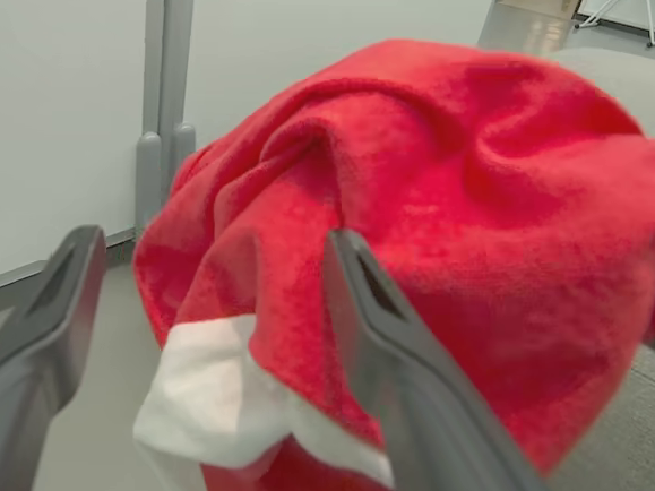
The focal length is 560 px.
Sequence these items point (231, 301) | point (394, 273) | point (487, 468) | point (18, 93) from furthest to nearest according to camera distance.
point (18, 93), point (231, 301), point (394, 273), point (487, 468)

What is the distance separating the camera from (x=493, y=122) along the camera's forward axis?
0.12 metres

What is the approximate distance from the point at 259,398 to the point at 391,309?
1.75 inches

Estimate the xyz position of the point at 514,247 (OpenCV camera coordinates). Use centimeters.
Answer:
(3.3, 0.0, 11.0)

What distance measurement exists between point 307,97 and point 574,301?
6.5cm

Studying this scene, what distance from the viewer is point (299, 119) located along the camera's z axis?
0.12 metres

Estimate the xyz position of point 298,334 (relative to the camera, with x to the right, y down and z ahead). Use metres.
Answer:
(-0.006, 0.017, 0.110)

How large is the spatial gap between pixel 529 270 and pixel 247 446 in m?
0.07

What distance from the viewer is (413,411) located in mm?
75

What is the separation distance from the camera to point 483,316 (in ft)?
0.36

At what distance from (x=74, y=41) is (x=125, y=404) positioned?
0.45 metres

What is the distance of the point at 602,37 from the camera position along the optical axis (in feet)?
12.07

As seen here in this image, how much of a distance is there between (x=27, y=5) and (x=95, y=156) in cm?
22.1

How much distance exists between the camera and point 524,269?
0.355 feet

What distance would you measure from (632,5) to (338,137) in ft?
14.44

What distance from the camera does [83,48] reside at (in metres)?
0.62

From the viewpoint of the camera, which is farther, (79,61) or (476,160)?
(79,61)

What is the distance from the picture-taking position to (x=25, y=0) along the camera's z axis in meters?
0.53

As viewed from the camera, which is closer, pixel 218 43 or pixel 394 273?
pixel 394 273

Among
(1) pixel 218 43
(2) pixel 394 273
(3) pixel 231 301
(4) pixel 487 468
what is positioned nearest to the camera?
(4) pixel 487 468

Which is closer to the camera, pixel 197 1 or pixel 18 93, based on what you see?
pixel 18 93

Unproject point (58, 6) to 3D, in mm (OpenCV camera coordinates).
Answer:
(-297, -272, 568)

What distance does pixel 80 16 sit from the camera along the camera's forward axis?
598 millimetres
